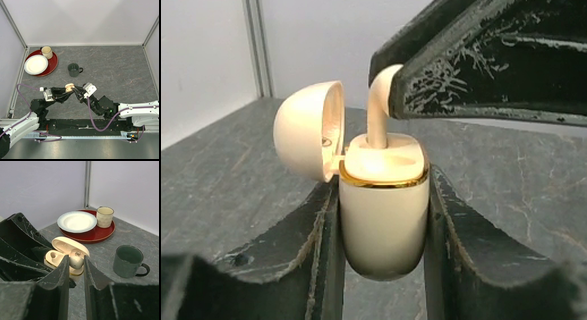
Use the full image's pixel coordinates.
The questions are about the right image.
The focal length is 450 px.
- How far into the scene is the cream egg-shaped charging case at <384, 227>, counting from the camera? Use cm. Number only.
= 10.4
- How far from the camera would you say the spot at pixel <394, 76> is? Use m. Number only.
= 0.122
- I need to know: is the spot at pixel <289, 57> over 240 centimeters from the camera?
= No
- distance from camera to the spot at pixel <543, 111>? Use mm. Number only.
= 134
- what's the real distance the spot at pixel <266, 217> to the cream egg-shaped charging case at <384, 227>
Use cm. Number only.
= 50.9
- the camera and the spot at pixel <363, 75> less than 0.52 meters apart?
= No
